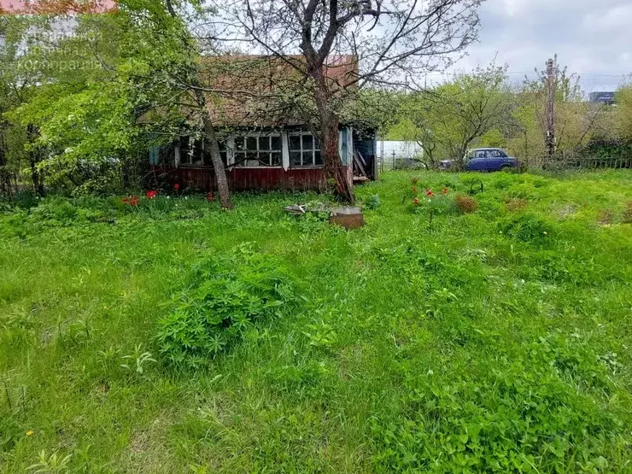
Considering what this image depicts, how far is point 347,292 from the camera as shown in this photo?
11.3 ft

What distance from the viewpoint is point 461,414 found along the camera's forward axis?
1.93m

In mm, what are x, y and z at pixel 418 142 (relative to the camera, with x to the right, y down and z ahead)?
(5810, -5400, 18330)

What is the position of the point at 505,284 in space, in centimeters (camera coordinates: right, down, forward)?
(198, 48, 346)

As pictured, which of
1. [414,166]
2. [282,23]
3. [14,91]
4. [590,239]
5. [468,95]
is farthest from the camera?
[414,166]

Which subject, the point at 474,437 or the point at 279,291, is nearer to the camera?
the point at 474,437

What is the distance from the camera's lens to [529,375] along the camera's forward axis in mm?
2094

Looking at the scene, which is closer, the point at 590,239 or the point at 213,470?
the point at 213,470

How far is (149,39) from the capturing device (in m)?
6.19

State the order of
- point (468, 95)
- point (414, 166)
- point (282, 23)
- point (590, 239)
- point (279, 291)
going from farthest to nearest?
point (414, 166)
point (468, 95)
point (282, 23)
point (590, 239)
point (279, 291)

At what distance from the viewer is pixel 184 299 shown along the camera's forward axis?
2.99m

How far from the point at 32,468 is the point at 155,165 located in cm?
1033

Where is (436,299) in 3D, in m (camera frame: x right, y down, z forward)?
(1.15, 0.57, 3.19)

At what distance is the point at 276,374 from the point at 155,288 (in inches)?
74.7

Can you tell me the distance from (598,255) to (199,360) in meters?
4.50

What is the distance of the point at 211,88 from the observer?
270 inches

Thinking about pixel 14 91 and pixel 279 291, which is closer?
pixel 279 291

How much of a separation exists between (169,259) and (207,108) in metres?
4.18

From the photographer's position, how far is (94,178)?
891cm

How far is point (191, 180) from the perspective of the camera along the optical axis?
11.2 meters

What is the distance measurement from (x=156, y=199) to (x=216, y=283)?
6.50 m

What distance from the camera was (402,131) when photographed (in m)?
17.8

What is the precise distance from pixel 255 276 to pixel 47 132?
5.37 meters
